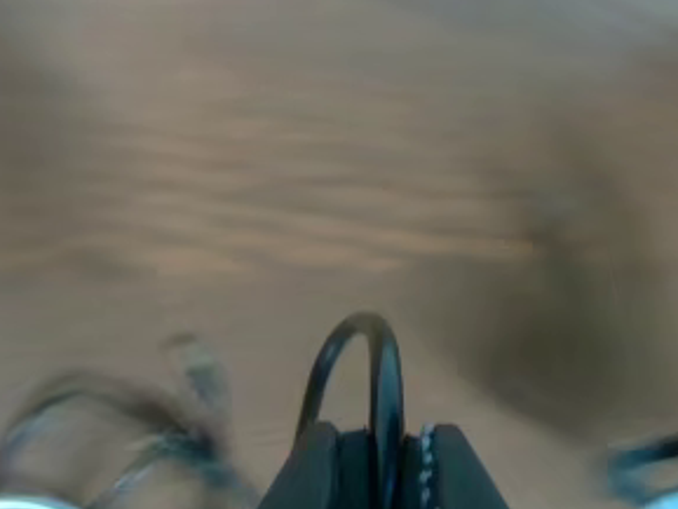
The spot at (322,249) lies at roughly 440 millimetres from the camera.
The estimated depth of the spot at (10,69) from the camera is 365 millimetres.
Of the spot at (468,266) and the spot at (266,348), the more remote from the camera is the spot at (468,266).
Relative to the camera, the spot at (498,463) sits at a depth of 473 millimetres.
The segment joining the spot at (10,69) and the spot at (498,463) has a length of 351 millimetres.
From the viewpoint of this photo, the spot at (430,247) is 489 millimetres away.
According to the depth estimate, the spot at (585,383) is 539 millimetres from the camera.
